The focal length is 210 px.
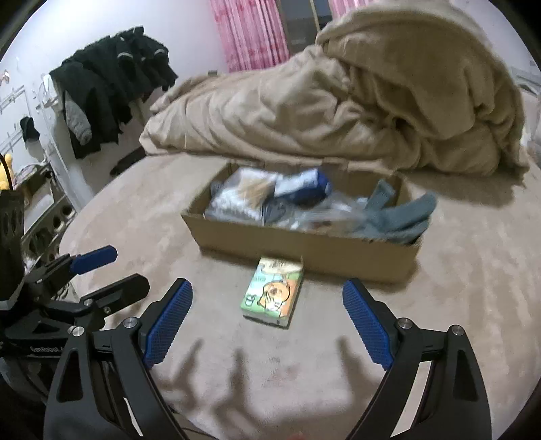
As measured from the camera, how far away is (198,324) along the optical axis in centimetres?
19.8

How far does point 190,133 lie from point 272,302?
533 mm

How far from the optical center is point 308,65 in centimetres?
32.8

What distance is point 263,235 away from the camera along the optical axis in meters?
0.198

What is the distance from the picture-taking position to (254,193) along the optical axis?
0.772 ft

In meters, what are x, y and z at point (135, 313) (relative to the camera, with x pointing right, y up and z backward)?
(-0.172, -0.120, -0.213)

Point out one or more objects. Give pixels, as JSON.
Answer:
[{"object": "pale wall", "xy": [101, 26]}]

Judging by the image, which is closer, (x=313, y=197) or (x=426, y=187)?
(x=313, y=197)

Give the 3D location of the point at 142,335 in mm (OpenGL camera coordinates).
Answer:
(-49, -45, -62)

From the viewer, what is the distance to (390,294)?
18.0cm

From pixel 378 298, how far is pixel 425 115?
0.317 m

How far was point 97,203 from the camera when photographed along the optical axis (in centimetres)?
50.2

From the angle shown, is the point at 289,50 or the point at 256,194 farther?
the point at 289,50

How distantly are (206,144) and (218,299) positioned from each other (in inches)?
17.38

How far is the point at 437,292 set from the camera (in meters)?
0.161

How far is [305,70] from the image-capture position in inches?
12.61

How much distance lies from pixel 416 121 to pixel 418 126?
1.2cm

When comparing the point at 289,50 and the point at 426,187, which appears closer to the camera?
the point at 426,187
